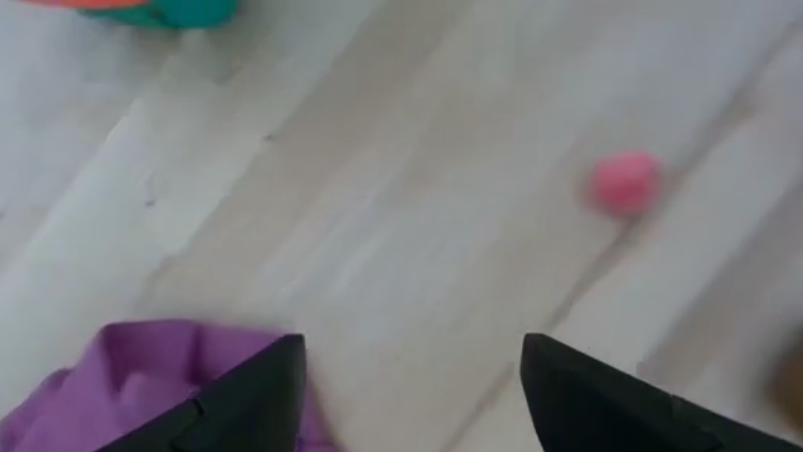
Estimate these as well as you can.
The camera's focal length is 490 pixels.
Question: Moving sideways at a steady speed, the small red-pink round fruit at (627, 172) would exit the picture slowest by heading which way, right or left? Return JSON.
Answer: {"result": "left"}

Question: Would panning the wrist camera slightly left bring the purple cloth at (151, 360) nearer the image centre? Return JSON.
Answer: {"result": "yes"}

